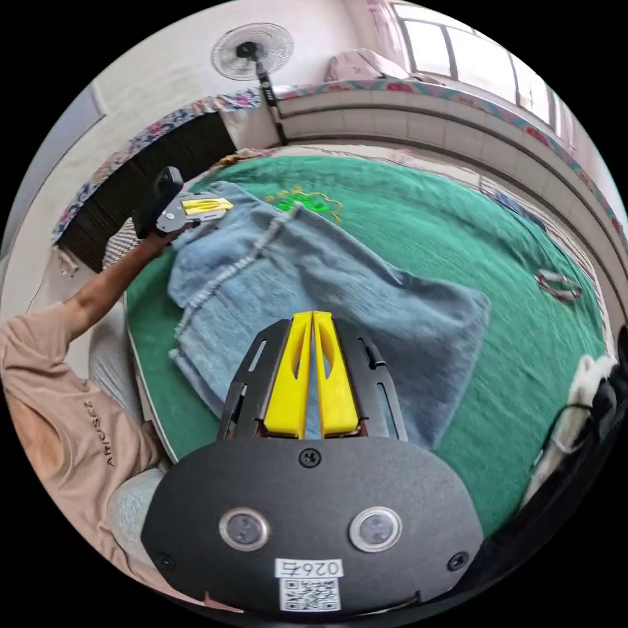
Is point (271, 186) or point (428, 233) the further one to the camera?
point (271, 186)

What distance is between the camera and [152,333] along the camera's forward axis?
31.5 cm

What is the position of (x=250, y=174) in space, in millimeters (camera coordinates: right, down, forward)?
(-274, -603, 601)

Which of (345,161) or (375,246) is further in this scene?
(345,161)

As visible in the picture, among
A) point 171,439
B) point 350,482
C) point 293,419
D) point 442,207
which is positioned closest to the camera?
point 350,482

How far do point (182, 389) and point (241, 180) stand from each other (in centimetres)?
80.2

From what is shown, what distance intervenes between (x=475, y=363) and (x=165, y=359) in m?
0.502

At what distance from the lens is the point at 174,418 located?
0.231 meters

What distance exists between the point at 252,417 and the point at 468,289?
11.55 inches

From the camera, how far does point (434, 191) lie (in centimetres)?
31.3

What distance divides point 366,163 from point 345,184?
0.143 meters

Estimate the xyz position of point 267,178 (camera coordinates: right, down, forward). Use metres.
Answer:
(-0.172, -0.503, 0.538)

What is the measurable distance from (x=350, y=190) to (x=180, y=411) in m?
0.582

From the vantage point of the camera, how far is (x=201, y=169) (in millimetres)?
919

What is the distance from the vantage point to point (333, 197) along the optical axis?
37.9 centimetres

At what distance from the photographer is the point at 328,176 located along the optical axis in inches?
16.74

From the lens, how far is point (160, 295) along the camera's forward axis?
0.359m

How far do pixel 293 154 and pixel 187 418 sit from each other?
3.211 ft

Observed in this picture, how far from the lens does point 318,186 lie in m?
0.422

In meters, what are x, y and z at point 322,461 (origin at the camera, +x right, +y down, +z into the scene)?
(0.002, 0.041, 0.043)

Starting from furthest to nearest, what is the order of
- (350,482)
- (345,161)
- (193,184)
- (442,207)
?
(193,184)
(345,161)
(442,207)
(350,482)

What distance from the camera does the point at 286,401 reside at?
6.8 cm
